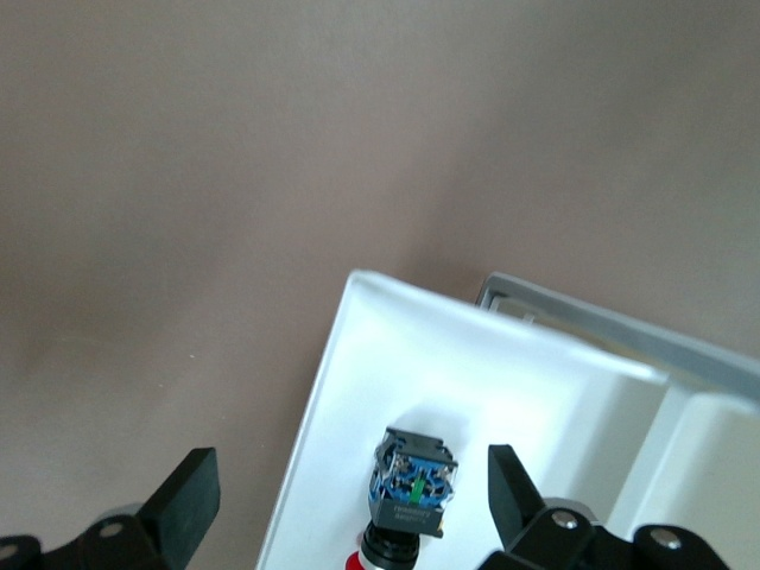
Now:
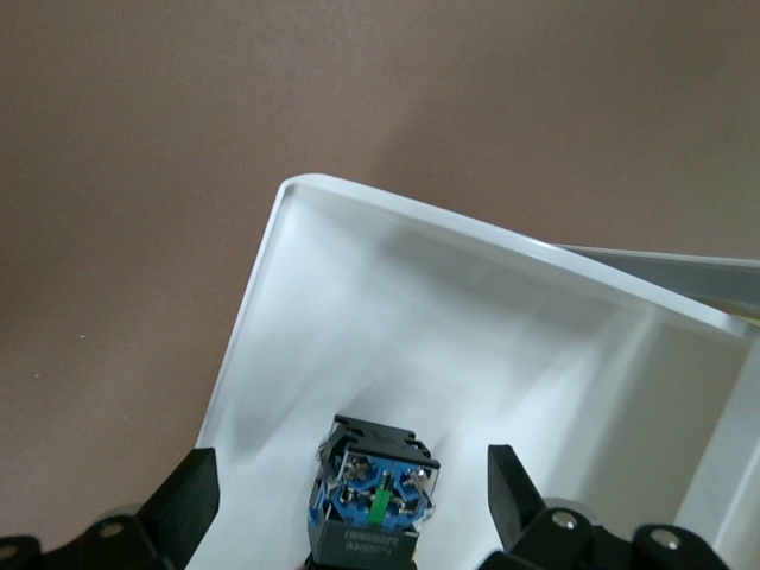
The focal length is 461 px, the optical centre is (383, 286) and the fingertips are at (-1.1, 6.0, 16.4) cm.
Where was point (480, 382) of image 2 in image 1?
[491, 405]
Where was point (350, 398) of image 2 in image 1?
[398, 415]
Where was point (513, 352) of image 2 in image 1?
[515, 385]
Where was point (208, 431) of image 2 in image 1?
[302, 438]
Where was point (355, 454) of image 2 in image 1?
[400, 455]
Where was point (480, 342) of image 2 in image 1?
[488, 379]
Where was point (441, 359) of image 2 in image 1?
[460, 390]
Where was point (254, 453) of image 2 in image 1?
[331, 452]
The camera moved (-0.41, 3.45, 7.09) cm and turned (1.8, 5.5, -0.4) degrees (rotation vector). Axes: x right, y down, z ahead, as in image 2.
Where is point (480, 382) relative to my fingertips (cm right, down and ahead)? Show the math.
In image 1: (491, 405)
Lens distortion: small
Without the rotation = (491, 405) rotated by (-1.8, -5.5, 0.4) degrees = (445, 419)
Disparity in y = 419 − 382 = 37 px
Pixels from centre = 419 − 286 = 133 px
Depth = (focal length × move down − pixels from centre × move ahead) / disparity = (461 × 3.45 − 133 × 7.09) / 37 = (1590.45 − 942.97) / 37 = 647.48 / 37 = 17.5 cm
Right of the camera = (x − centre x) × depth / focal length = (480 − 383) × 17.5 / 461 = 3.7 cm
Down from the camera = (y − centre y) × depth / focal length = (382 − 286) × 17.5 / 461 = 3.6 cm
From the fingertips = (right, down, depth) − fingertips = (3.7, 3.6, 17.5) − (-1.1, 6.0, 16.4) = (4.8, -2.4, 1.1) cm
Between the fingers? no
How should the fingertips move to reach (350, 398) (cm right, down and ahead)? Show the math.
In image 1: (398, 415)
Lens distortion: small
Without the rotation = (398, 415) rotated by (-1.8, -5.5, 0.4) degrees = (353, 431)
Disparity in y = 431 − 398 = 33 px
Pixels from centre = 431 − 286 = 145 px
Depth = (focal length × move down − pixels from centre × move ahead) / disparity = (461 × 3.45 − 145 × 7.09) / 33 = (1590.45 − 1028.05) / 33 = 562.4 / 33 = 17.0 cm
Right of the camera = (x − centre x) × depth / focal length = (350 − 383) × 17.0 / 461 = -1.2 cm
Down from the camera = (y − centre y) × depth / focal length = (398 − 286) × 17.0 / 461 = 4.1 cm
From the fingertips = (right, down, depth) − fingertips = (-1.2, 4.1, 17.0) − (-1.1, 6.0, 16.4) = (-0.1, -1.9, 0.6) cm
Between the fingers? maybe
